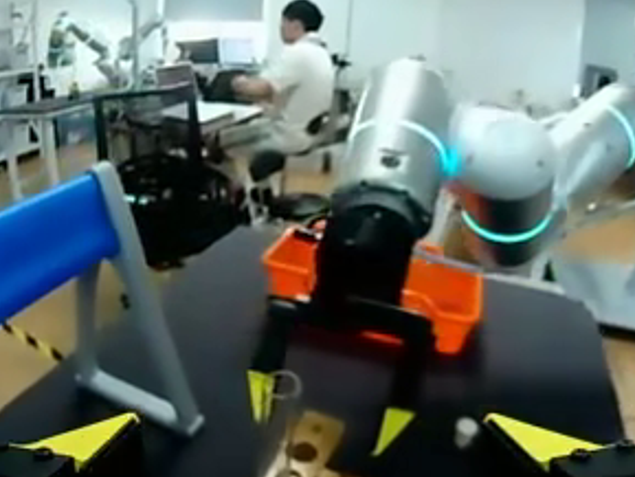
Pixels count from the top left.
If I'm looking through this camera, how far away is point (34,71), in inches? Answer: It's about 157.1 inches away.
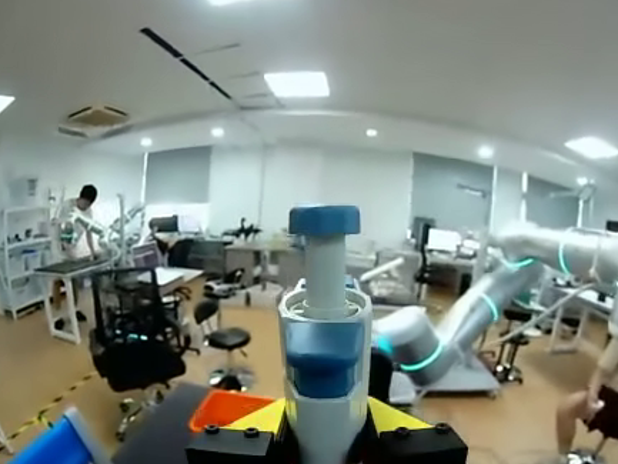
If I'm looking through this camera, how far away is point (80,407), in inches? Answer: It's about 53.9 inches away.
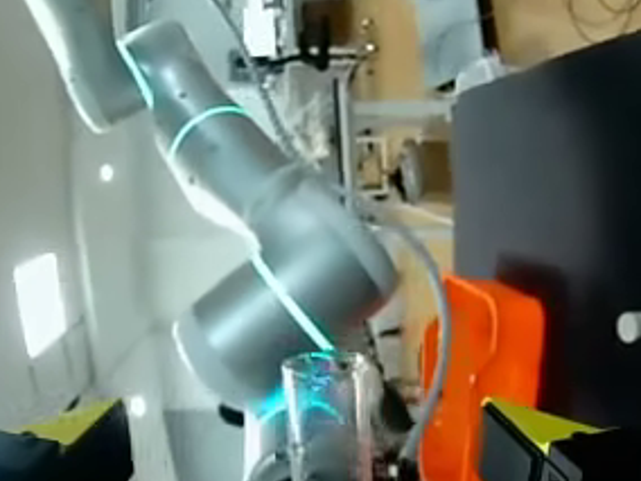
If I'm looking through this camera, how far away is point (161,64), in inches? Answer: It's about 19.7 inches away.
